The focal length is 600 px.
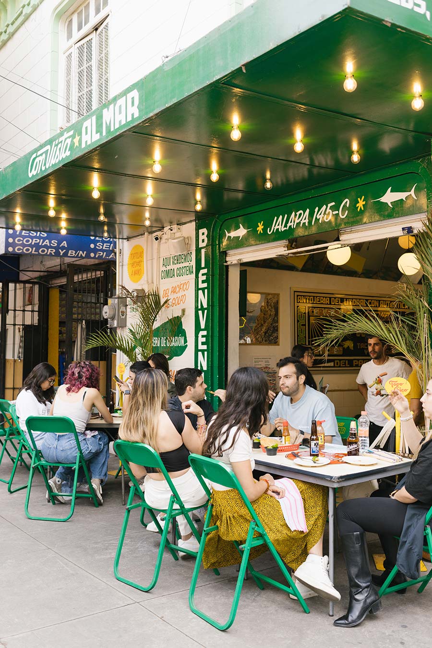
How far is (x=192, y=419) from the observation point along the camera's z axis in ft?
16.9

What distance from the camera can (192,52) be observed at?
3.86 meters

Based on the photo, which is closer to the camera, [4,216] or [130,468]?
[130,468]

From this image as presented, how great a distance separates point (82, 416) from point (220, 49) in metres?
3.59

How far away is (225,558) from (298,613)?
64 centimetres

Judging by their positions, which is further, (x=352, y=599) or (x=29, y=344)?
(x=29, y=344)

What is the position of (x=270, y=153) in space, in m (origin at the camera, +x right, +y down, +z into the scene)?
(0.48, -1.48, 5.22)

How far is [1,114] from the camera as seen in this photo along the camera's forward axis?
458 inches

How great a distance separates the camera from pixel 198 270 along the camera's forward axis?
767 centimetres

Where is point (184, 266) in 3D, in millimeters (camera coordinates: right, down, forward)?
(-414, -756, 7926)

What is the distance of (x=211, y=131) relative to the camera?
4.66 metres

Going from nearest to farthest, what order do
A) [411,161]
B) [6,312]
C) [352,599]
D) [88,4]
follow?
[352,599] → [411,161] → [88,4] → [6,312]

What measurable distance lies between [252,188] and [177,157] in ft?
4.13

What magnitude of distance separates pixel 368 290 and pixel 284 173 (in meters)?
4.23

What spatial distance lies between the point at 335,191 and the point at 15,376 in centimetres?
825

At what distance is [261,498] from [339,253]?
149 inches

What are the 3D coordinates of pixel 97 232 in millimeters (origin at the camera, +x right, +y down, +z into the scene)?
(-1733, -1339, 8805)

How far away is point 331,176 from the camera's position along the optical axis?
5836 millimetres

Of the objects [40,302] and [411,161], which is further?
[40,302]

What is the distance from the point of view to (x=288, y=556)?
3525 millimetres

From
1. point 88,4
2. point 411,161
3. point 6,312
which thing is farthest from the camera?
point 6,312

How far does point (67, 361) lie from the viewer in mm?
10562

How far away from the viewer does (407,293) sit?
4742 mm
